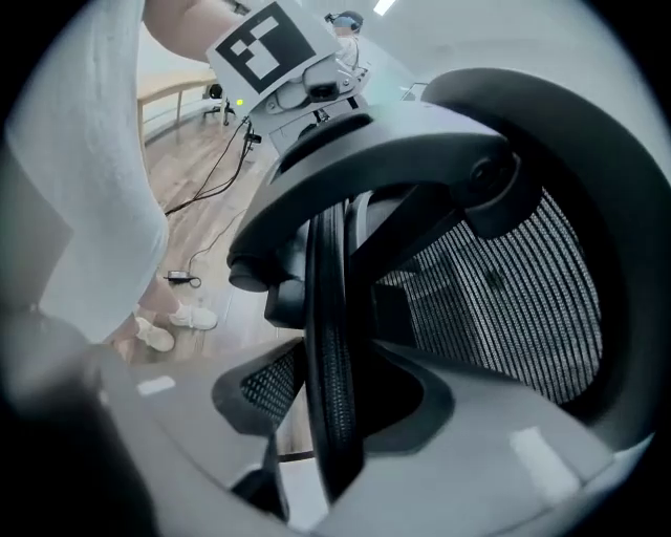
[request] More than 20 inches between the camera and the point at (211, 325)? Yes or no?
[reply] yes
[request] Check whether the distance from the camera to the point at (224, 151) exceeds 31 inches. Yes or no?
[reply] yes
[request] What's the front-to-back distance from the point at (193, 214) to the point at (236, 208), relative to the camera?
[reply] 9.1 inches
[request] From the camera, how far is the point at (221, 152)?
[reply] 51.1 inches
